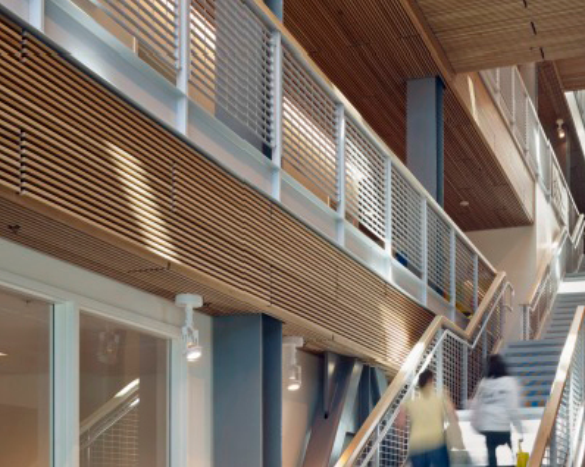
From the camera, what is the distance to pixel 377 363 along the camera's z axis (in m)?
10.6

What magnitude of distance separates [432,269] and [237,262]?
19.2 feet

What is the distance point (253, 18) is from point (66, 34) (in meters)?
2.71

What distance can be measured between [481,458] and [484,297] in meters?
3.82

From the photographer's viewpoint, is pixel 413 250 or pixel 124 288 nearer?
pixel 124 288

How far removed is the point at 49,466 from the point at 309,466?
13.9ft

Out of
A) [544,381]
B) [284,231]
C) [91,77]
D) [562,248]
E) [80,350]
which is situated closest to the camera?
[91,77]

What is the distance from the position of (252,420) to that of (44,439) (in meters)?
1.87

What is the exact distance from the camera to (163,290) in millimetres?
7187

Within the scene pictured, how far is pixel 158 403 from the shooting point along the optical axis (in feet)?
24.5

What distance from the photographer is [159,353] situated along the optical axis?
7.53 m

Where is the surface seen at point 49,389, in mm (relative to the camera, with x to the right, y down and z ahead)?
(-1411, 913, 6433)

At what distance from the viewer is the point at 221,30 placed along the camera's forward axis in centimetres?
743

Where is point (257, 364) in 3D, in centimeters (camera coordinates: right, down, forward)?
(-25, 94, 784)

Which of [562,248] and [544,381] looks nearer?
[544,381]

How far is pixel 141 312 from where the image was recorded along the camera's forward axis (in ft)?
23.7

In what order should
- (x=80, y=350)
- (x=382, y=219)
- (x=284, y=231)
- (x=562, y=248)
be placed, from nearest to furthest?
1. (x=80, y=350)
2. (x=284, y=231)
3. (x=382, y=219)
4. (x=562, y=248)

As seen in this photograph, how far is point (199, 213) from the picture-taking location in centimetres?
671

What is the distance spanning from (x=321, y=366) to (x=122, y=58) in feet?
17.3

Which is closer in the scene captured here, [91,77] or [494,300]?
[91,77]

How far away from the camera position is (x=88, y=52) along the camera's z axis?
5.61 meters

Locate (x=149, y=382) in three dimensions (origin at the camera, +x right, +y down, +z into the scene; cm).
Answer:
(-96, 100, 738)

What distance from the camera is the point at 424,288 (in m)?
11.9
